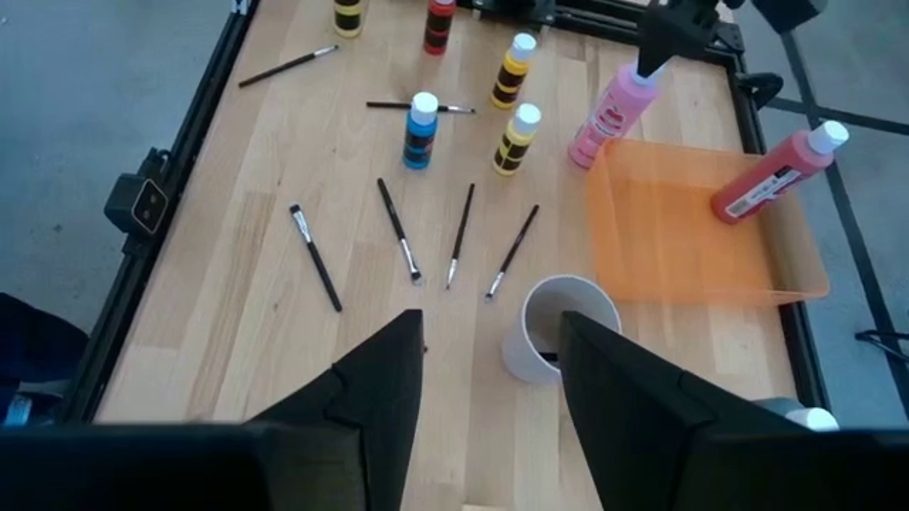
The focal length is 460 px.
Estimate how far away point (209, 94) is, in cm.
55.2
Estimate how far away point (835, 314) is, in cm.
163.3
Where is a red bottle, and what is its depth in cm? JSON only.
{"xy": [774, 171], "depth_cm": 51.9}
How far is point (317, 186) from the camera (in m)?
0.528
